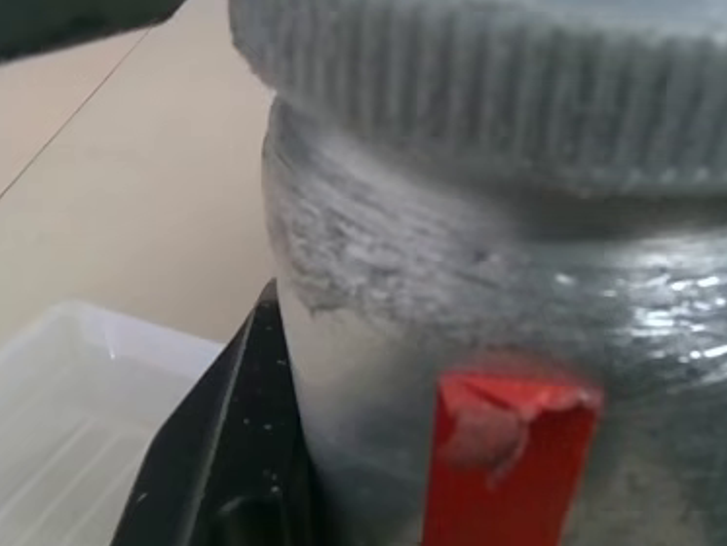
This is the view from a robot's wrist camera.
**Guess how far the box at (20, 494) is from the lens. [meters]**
0.260 meters.

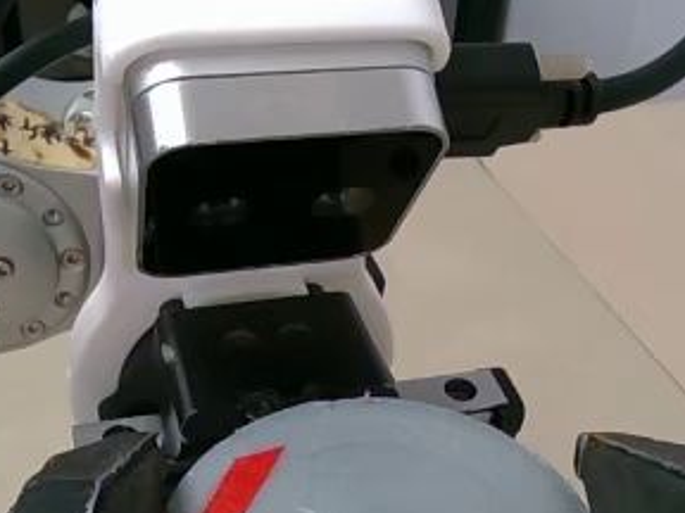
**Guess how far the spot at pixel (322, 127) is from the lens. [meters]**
0.127 meters.

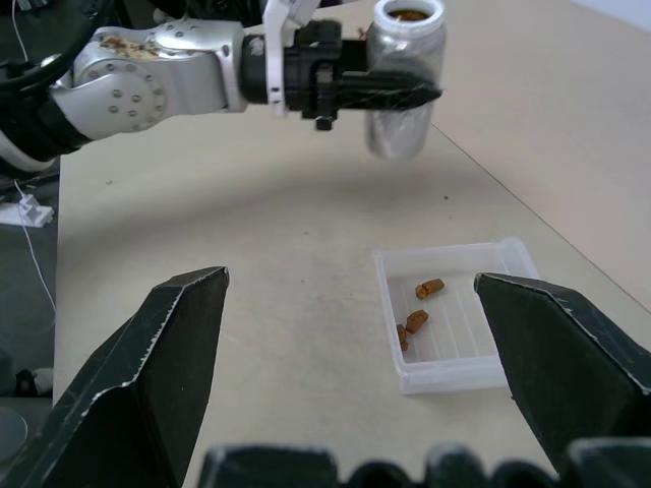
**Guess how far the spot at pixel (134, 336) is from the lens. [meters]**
0.064 meters.

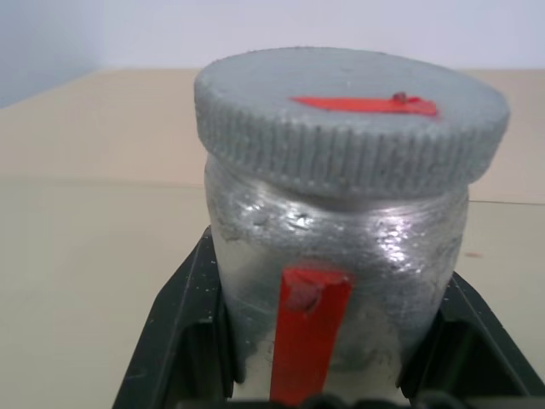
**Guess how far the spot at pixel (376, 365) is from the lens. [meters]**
0.061 meters.

